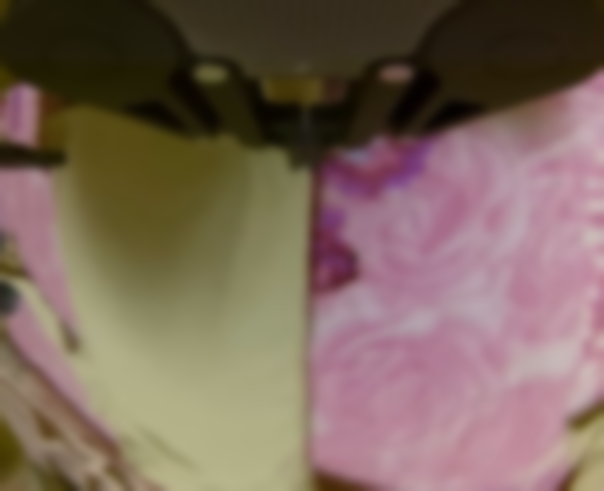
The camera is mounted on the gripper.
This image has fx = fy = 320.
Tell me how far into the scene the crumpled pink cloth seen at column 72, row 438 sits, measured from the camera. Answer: 48.0 centimetres from the camera.
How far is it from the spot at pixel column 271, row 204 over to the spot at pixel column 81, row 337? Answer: ~42.3 centimetres
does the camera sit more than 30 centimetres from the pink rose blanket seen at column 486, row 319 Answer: No
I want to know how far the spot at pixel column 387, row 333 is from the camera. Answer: Depth: 19.4 centimetres.
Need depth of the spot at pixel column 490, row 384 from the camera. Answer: 17.4 centimetres, roughly.
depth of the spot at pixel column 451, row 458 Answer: Maybe 20.2 centimetres.
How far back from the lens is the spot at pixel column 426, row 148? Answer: About 15.7 centimetres from the camera.
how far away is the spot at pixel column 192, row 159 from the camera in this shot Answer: I'd estimate 21.5 centimetres.
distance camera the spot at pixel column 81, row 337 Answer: Estimated at 39.7 centimetres.
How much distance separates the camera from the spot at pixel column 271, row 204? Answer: It's 20.1 centimetres away.
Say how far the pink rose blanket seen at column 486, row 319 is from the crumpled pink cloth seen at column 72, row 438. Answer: Approximately 82.7 centimetres.
